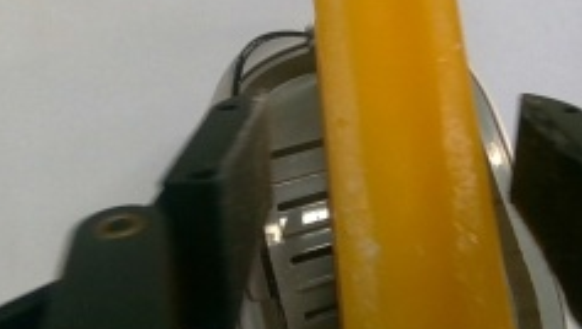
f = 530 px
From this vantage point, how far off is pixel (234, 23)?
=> ~0.207 m
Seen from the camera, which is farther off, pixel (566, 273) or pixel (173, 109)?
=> Pixel (173, 109)
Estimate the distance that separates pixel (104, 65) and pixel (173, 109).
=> ~0.030 m
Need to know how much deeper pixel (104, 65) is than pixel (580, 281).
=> ~0.119 m
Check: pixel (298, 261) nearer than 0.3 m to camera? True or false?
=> True
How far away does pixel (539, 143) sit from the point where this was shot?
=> ~0.091 m
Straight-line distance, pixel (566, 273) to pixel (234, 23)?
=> ~0.158 m
